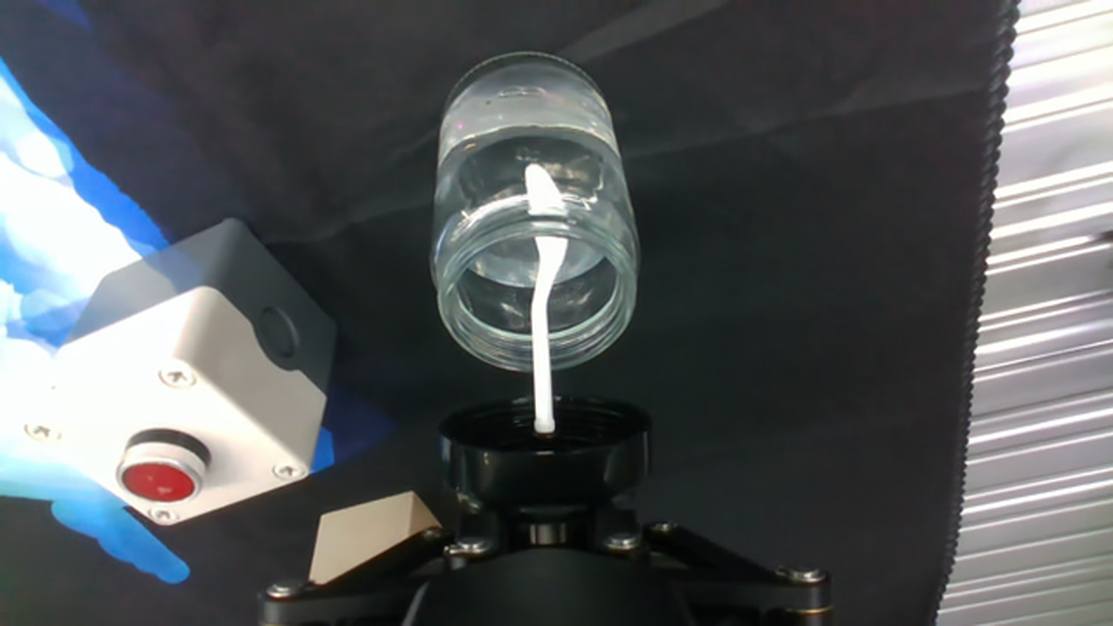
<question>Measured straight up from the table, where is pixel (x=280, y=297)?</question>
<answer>19 millimetres</answer>
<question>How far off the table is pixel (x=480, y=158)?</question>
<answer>59 millimetres</answer>
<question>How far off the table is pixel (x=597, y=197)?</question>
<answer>77 millimetres</answer>
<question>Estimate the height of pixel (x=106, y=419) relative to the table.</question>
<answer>82 millimetres</answer>
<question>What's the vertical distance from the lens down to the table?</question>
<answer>271 millimetres</answer>
